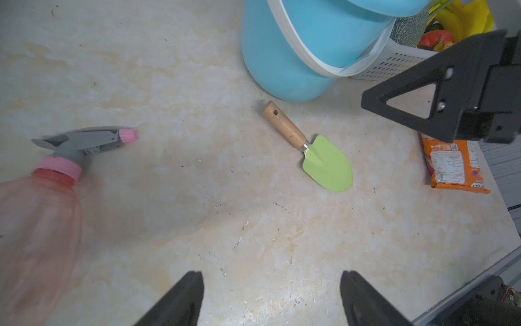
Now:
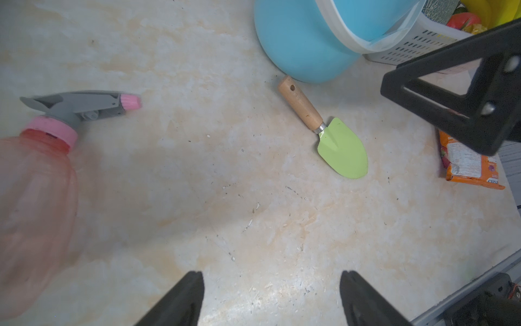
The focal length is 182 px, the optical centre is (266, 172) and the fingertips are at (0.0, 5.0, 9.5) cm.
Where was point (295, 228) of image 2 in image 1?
[284, 242]
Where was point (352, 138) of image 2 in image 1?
[336, 153]
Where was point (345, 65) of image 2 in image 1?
[323, 88]
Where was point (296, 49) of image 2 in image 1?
[277, 77]
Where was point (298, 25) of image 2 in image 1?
[276, 58]
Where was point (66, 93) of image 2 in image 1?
[71, 132]
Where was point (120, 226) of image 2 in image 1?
[119, 249]
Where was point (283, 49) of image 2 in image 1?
[266, 77]
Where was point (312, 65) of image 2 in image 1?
[293, 90]
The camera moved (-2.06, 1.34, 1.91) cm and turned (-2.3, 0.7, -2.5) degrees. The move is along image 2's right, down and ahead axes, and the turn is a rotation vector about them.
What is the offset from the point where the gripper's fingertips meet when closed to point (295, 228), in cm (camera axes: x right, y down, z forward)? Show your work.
Match in image 1: (284, 242)
Lens distortion: small
With the camera's turn undone = (284, 242) rotated by (2.3, -0.7, 2.5) degrees = (279, 234)
Parallax in x = 279 - 295 = -16 px
Pixels from centre = 279 - 266 = 13 px
Depth = (focal length * move right - pixels from centre * move ahead) / parallax = (182 * (-2.06) - 13 * 1.91) / (-16) = (-374.92 - 24.83) / (-16) = -399.75 / (-16) = 25.0 cm
Right of the camera ~ 4.0 cm
Down from the camera ~ 7.2 cm
From the fingertips = (right, down, depth) - fingertips = (4.0, 7.2, 25.0) - (0.0, 5.0, 9.5) = (4.0, 2.2, 15.5) cm
Between the fingers? no
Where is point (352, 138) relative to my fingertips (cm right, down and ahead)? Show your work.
Match in image 1: (336, 153)
Lens distortion: small
With the camera's turn undone = (336, 153) rotated by (2.3, -0.7, 2.5) degrees = (335, 149)
Parallax in x = 335 - 352 = -17 px
Pixels from centre = 335 - 266 = 69 px
Depth = (focal length * move right - pixels from centre * move ahead) / parallax = (182 * (-2.06) - 69 * 1.91) / (-17) = (-374.92 - 131.79) / (-17) = -506.71 / (-17) = 29.8 cm
Right of the camera ~ 14.0 cm
Down from the camera ~ -5.3 cm
From the fingertips = (right, down, depth) - fingertips = (14.0, -5.3, 29.8) - (0.0, 5.0, 9.5) = (14.0, -10.3, 20.3) cm
Between the fingers? no
